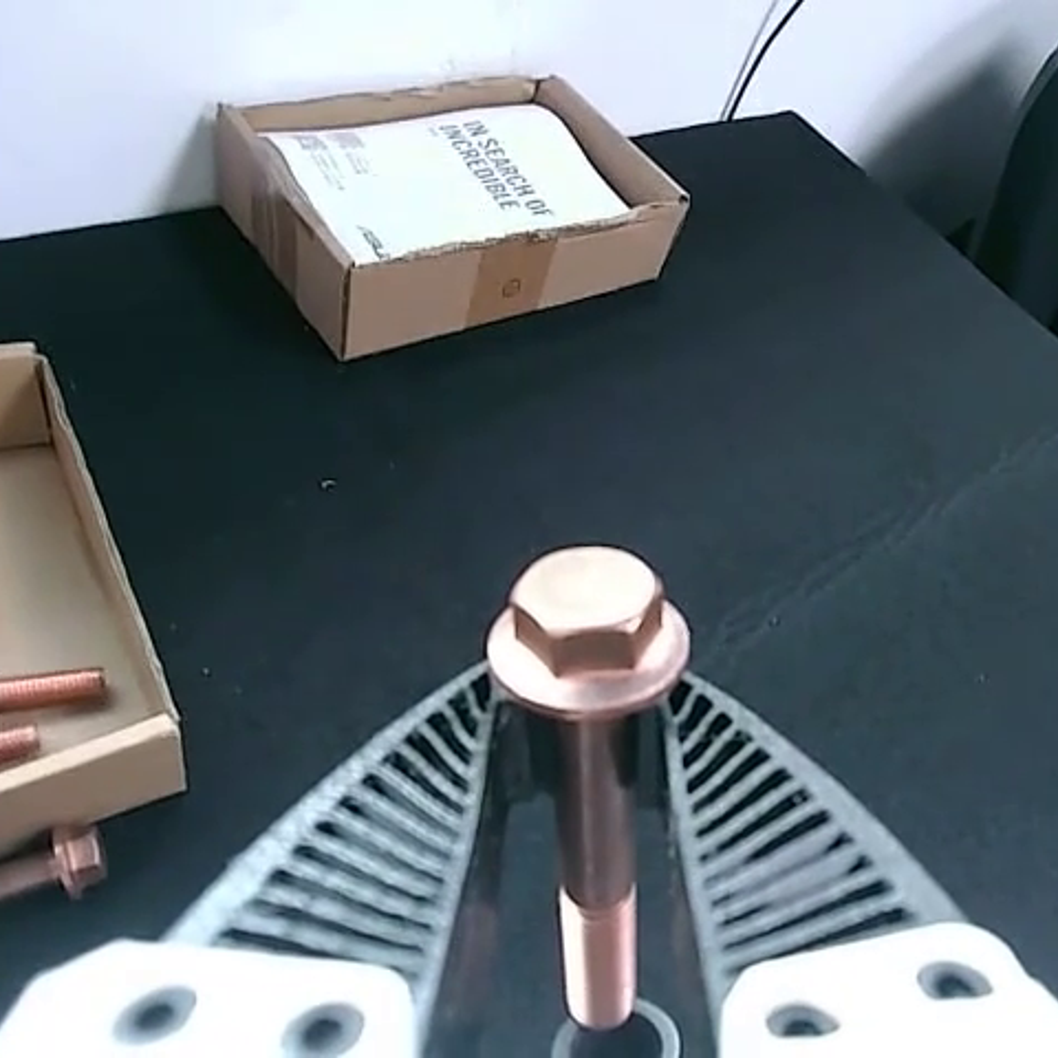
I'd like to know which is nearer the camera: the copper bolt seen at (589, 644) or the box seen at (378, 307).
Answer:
the copper bolt
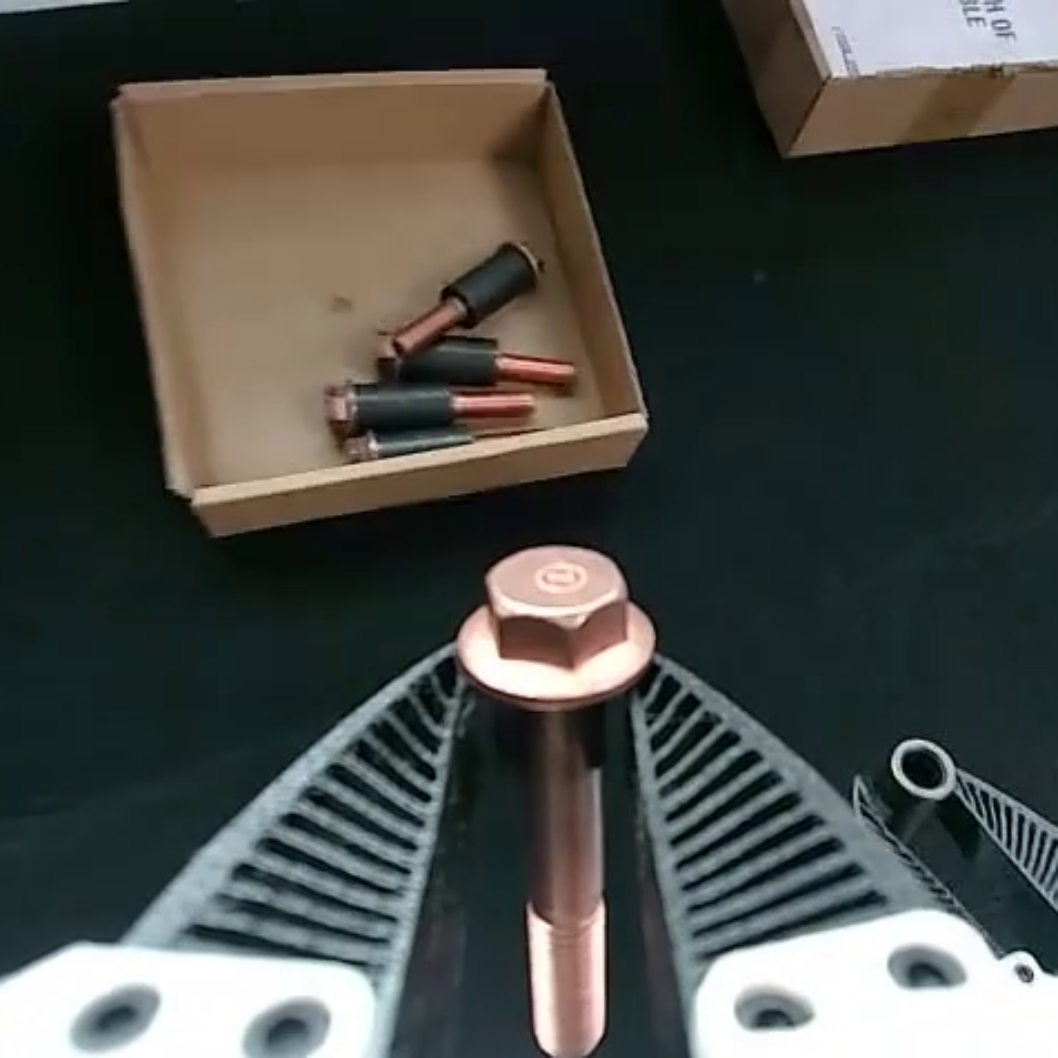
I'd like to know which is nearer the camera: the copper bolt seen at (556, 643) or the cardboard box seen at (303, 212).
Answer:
the copper bolt
